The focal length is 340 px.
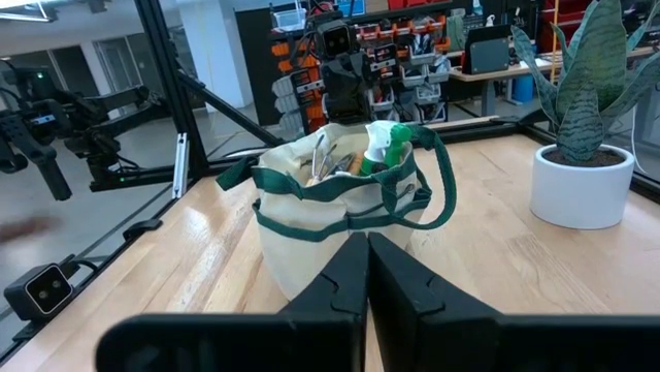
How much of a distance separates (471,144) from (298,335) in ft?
2.441

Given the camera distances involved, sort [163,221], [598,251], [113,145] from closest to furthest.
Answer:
1. [598,251]
2. [163,221]
3. [113,145]

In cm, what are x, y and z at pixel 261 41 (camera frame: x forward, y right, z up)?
(447.7, -94.0, 197.9)

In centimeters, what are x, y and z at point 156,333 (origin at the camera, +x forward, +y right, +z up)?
(3.5, -1.9, -1.5)

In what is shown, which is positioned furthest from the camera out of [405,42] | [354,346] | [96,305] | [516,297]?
[405,42]

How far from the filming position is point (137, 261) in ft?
1.528

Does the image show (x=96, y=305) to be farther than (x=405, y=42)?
No

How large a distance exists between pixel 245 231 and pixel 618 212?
18.46 inches

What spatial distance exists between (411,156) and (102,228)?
3.093 m

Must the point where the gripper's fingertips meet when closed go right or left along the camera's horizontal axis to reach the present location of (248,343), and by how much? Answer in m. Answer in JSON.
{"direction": "left", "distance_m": 0.019}

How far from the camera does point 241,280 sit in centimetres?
39.2

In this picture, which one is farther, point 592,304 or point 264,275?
point 264,275

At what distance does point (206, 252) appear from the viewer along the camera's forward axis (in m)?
0.461

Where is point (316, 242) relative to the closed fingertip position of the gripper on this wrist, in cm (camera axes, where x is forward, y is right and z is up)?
(15.8, -2.3, -2.4)

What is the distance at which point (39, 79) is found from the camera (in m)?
0.708

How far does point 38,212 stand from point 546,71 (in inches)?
174.96

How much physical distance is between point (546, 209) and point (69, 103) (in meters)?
0.932

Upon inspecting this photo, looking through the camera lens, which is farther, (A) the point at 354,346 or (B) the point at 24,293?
(B) the point at 24,293

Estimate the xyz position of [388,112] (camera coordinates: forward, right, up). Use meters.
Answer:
(2.294, 0.391, 0.529)

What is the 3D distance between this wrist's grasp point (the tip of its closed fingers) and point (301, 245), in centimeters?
16.8

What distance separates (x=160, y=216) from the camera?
60.3 centimetres

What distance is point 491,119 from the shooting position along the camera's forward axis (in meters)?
0.775

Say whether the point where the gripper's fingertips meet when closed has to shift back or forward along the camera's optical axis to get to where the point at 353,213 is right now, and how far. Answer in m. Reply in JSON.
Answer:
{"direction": "forward", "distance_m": 0.151}

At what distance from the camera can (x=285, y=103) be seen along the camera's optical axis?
2.779 m

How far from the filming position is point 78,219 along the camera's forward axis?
2.942 meters

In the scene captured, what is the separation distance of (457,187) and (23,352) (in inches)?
22.47

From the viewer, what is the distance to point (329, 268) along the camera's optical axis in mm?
78
